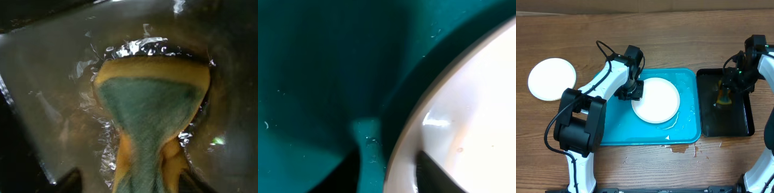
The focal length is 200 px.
Move the end effector until it points at the soggy yellow-green sponge seen at (148, 113) — how far in each direction, sideways and vertical? No need to be exact.
1 cm to the right; 3 cm up

